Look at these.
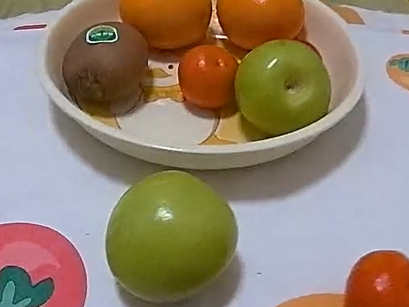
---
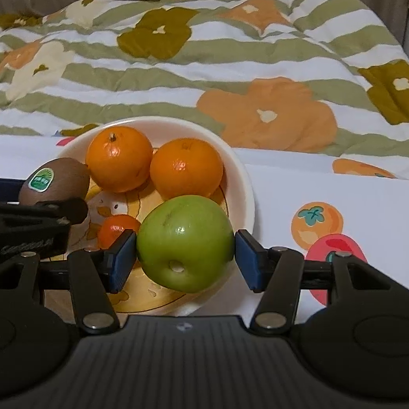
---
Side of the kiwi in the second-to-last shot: left.
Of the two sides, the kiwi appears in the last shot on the left.
